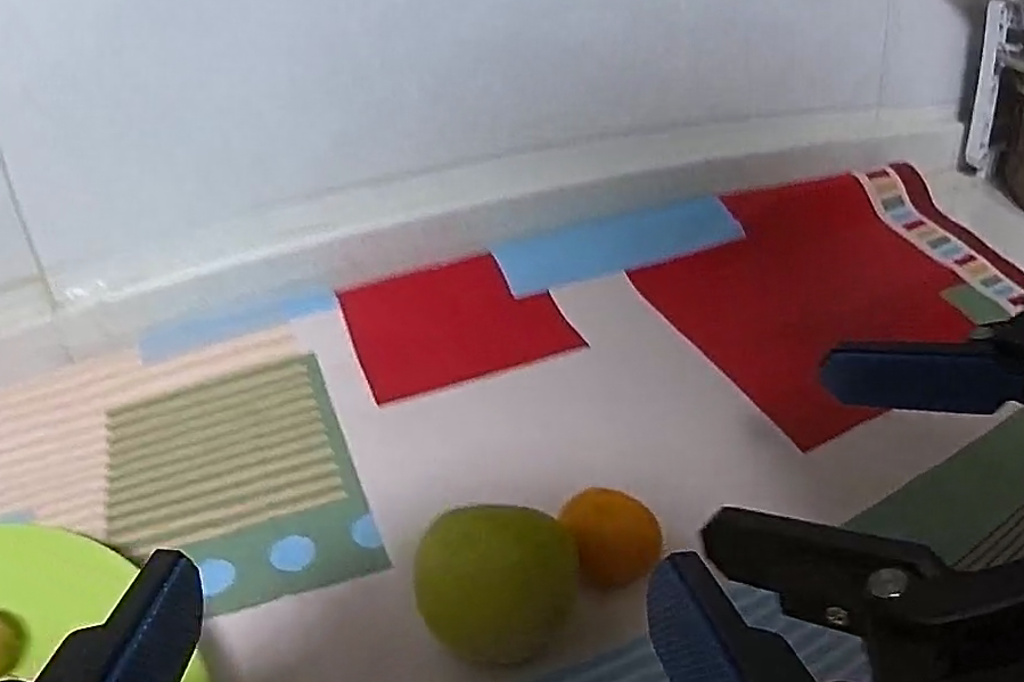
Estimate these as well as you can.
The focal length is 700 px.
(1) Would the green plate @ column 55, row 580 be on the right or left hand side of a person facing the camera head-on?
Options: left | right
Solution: right
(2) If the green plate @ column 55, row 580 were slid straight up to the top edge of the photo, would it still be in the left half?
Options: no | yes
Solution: yes
